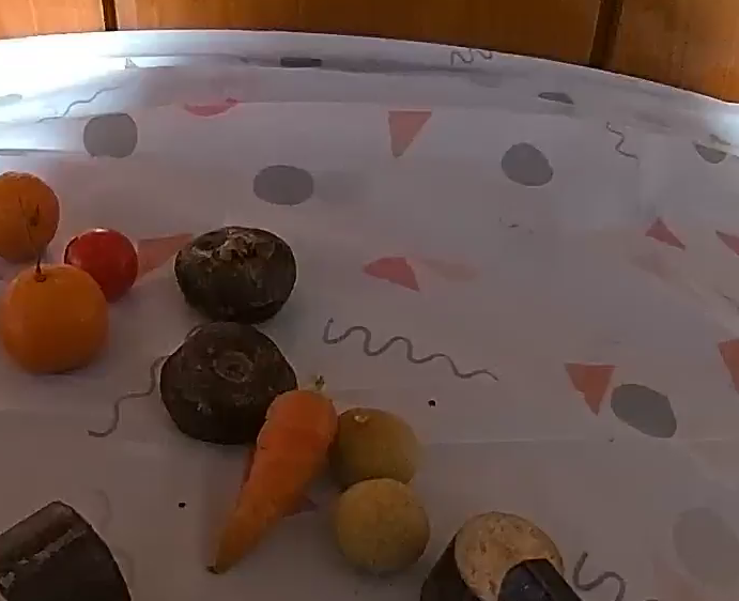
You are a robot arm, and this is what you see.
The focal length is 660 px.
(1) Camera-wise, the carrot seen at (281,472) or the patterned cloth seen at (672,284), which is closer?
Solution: the carrot
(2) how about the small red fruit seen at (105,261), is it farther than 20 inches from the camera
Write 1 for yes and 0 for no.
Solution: 0
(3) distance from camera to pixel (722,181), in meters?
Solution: roughly 0.382 meters
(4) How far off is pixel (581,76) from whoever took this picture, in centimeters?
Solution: roughly 49.0 centimeters
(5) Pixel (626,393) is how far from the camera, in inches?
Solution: roughly 9.8 inches
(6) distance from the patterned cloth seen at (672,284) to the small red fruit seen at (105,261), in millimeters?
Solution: roughly 271 millimeters
